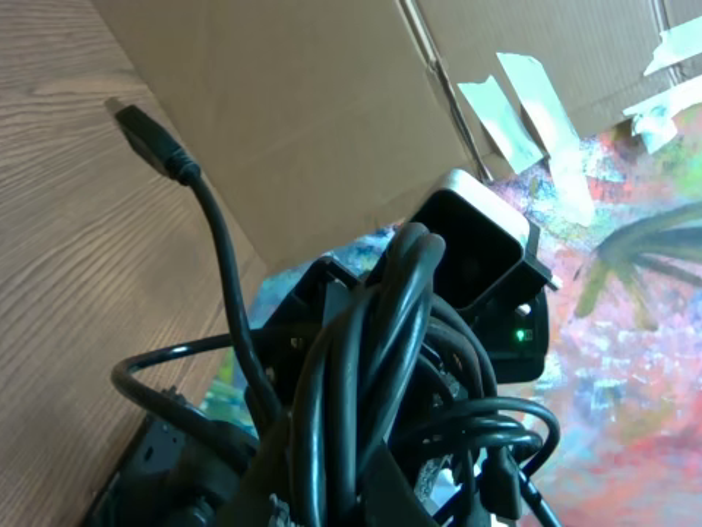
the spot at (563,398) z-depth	104.9 centimetres
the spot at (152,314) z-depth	59.7 centimetres
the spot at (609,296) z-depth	92.3 centimetres
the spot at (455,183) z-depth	18.4 centimetres
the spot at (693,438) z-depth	105.5 centimetres
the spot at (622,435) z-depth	107.5 centimetres
